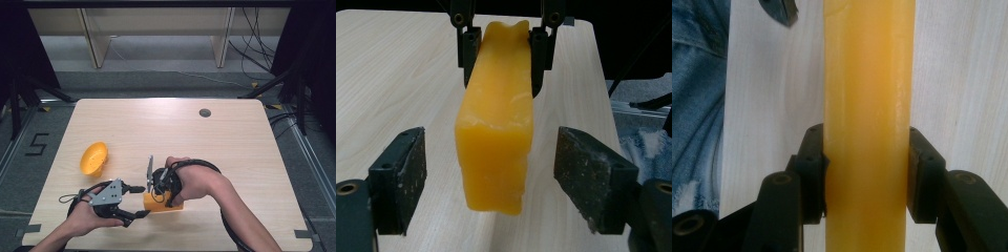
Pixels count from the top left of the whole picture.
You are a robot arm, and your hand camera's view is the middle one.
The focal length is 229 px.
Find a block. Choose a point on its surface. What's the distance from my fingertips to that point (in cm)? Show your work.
Where the fingertips would meet: pixel (491, 141), depth ≈ 11.4 cm
Block: pixel (497, 136), depth ≈ 9.4 cm
Forward = object depth - fingertip depth = 9.4 - 11.4 = -2.0 cm
Right of the fingertips ≈ 0.0 cm
Down from the fingertips ≈ -0.3 cm
Distance = sqrt(forward^2 + right^2 + down^2) = sqrt((-2.0)^2 + 0.0^2 + (-0.3)^2) = 2.0 cm
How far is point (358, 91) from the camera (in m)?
0.31
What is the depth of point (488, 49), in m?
0.14
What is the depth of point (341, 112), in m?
0.27
